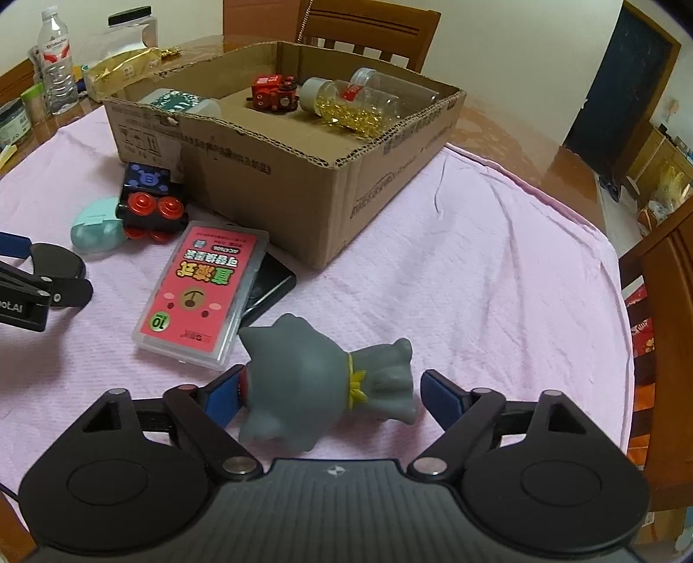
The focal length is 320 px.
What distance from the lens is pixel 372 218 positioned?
23.4cm

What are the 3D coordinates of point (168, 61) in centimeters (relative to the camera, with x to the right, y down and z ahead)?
(-34.4, -48.6, 46.3)

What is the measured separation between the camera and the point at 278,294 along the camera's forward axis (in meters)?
0.185

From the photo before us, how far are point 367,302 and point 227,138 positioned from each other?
125 mm

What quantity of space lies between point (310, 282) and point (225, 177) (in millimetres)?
84

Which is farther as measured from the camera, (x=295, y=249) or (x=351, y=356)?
(x=295, y=249)

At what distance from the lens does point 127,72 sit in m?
0.350

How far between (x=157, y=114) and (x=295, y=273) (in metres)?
0.149

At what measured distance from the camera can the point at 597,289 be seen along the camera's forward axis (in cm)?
22.2

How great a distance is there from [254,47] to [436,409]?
1.371 feet

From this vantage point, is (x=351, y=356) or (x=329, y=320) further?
(x=329, y=320)

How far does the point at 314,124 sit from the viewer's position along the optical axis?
0.285m

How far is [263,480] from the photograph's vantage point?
5.2cm

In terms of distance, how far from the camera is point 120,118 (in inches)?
7.74

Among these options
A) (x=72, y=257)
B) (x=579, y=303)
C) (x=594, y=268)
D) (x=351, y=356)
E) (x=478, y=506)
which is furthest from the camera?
(x=594, y=268)

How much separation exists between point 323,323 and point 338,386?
0.226ft

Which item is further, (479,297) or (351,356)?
(479,297)

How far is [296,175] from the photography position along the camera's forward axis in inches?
5.78

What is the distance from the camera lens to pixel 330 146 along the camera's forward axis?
0.261 meters

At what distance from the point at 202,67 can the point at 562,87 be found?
6.410 feet

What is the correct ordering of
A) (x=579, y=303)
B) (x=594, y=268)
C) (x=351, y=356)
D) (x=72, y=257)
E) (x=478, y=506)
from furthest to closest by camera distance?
(x=594, y=268), (x=579, y=303), (x=72, y=257), (x=351, y=356), (x=478, y=506)

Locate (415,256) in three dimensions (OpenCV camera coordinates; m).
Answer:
(0.055, -0.029, 0.218)

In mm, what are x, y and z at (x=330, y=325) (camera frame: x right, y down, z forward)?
(-3, 15, 183)
